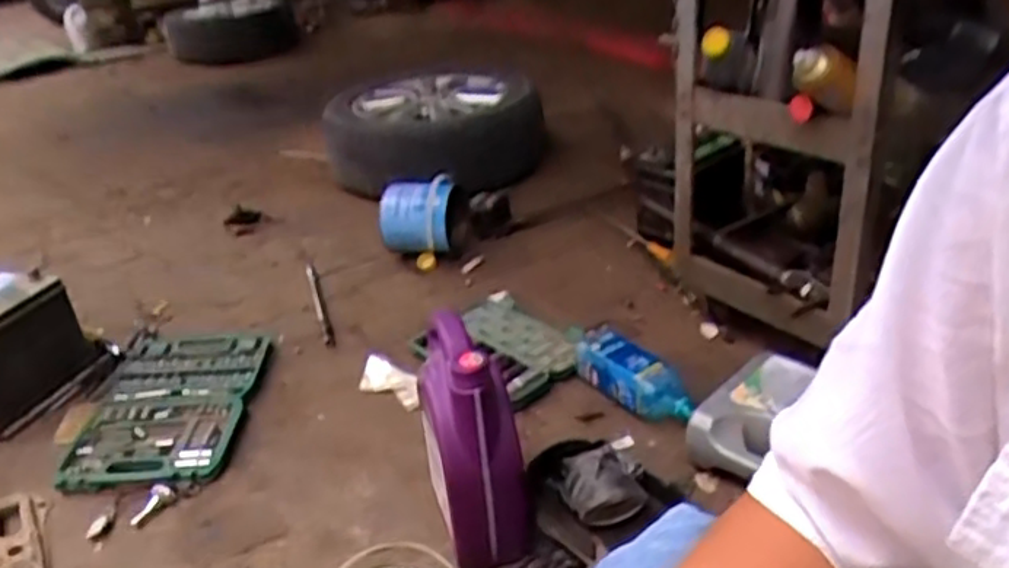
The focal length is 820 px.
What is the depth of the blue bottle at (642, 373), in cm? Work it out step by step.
Edge pixels: (578, 342), (691, 414)
Actual size ≈ 21.1 cm
Size in the image = √((691 − 578)² + (414 − 342)²) = 134 px
Distance from the camera = focal length × actual size / size in the image = 820 × 21.1 / 134 = 129.1 cm
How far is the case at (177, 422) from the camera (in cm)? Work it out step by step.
Edge pixels: (56, 487), (271, 338)
Actual size ≈ 41.6 cm
Size in the image = √((271 − 56)² + (487 − 338)²) = 262 px
Distance from the camera = focal length × actual size / size in the image = 820 × 41.6 / 262 = 130.2 cm
